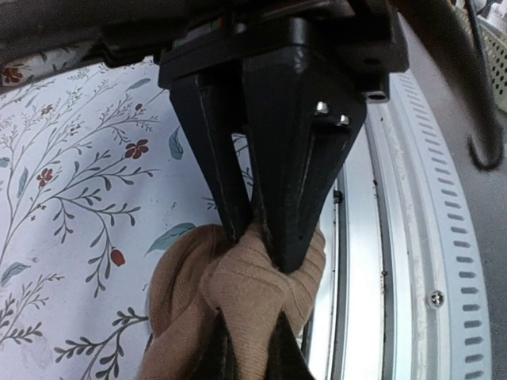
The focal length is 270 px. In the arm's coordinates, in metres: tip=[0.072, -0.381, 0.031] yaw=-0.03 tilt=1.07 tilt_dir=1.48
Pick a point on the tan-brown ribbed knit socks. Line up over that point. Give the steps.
Tan-brown ribbed knit socks: at (238, 293)
Spot straight below the gripper: (251, 322)
Offset right in the picture ~ -0.006 m
Offset up in the picture ~ 0.007 m
Picture right, in the arm's axes = (cos(yaw), sin(yaw)) = (cos(-0.03), sin(-0.03)) = (1.000, -0.030)
Picture up, in the arm's axes = (-sin(yaw), cos(yaw)) = (0.030, 1.000)
Move = offset right * picture right + offset up * picture up = -0.006 * (1.000, -0.030) + 0.007 * (0.030, 1.000) = (-0.006, 0.007) m
Goal = tip + move = (0.072, -0.381) + (-0.006, 0.007) = (0.066, -0.374) m
Distance to move = sqrt((-0.006)**2 + 0.007**2) = 0.009 m
Lined up already (within 0.02 m)? 0.009 < 0.02, so yes
